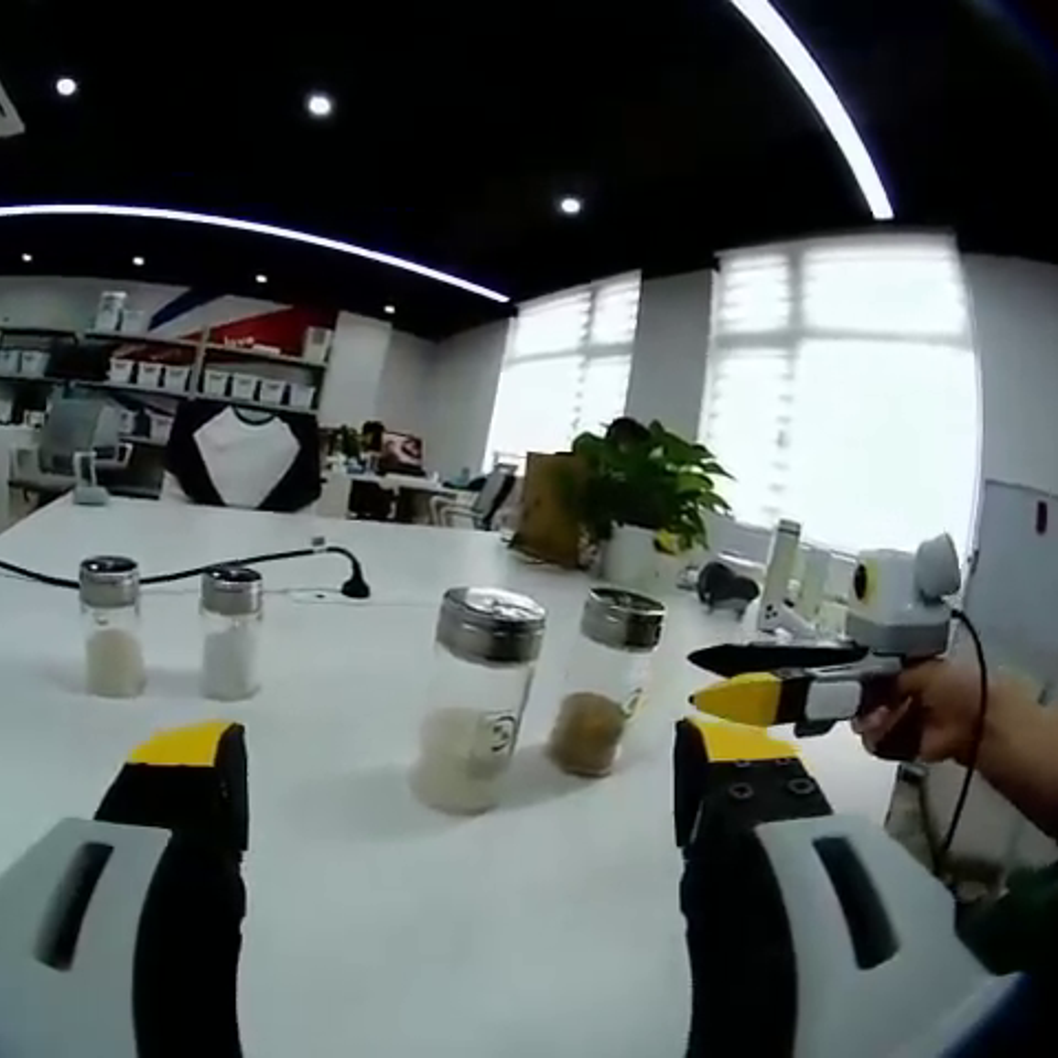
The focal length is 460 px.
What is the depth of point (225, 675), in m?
0.274
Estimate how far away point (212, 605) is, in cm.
26.8
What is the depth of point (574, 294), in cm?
362.7
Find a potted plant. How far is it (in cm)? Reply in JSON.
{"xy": [642, 483], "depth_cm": 91.8}
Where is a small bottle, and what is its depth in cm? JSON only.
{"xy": [232, 589], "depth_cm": 26.9}
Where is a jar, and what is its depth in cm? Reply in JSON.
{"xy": [490, 627], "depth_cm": 20.9}
